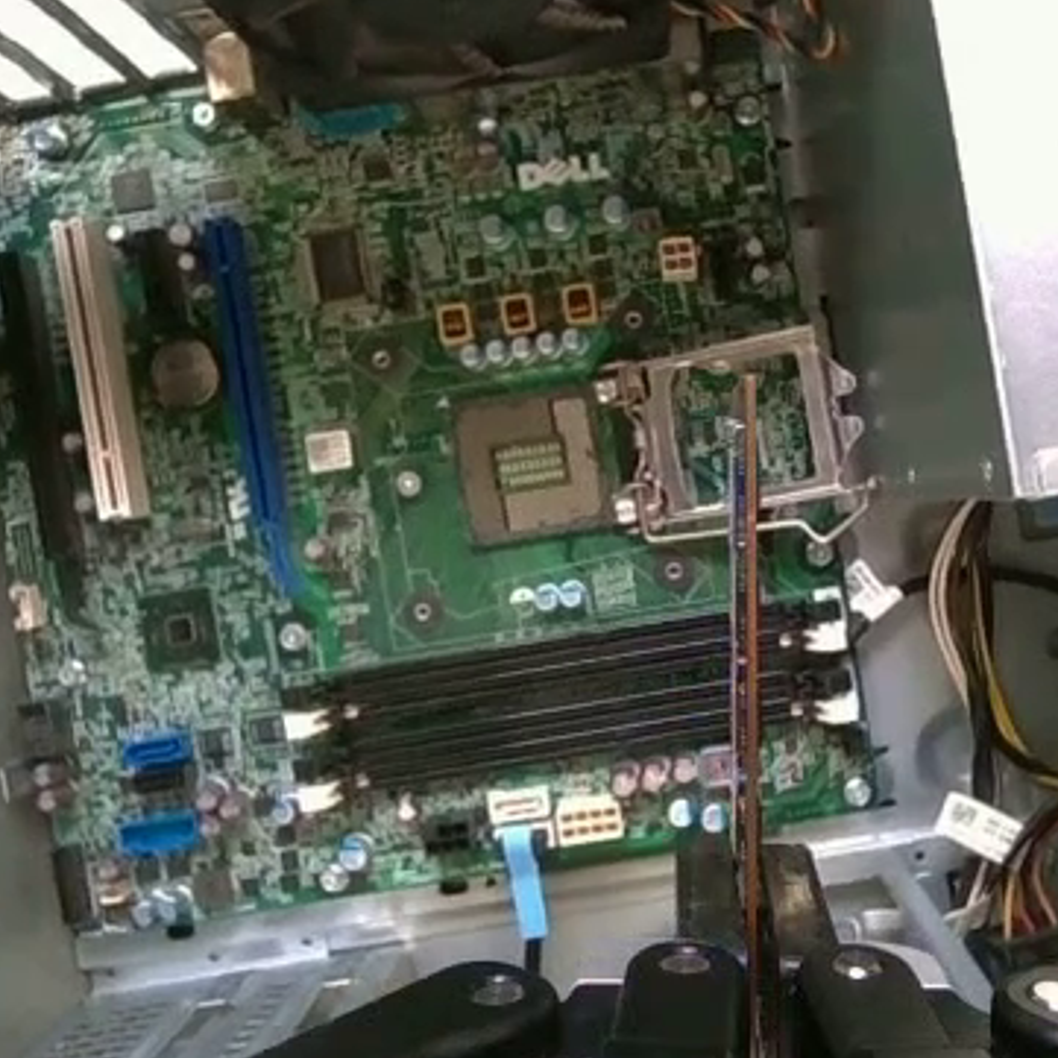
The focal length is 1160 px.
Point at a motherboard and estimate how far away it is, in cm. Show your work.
Position in the image: (359, 394)
Opposite edges: (4, 530), (854, 433)
Apparent span = sqrt((854 - 4)^2 + (530 - 433)^2) = 856 px
Physical span ≈ 25.0 cm
Depth = focal length * physical span / apparent span = 1160 * 25.0 / 856 = 33.9 cm
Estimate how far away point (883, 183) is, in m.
0.258
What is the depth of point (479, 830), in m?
0.344
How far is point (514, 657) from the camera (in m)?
0.340
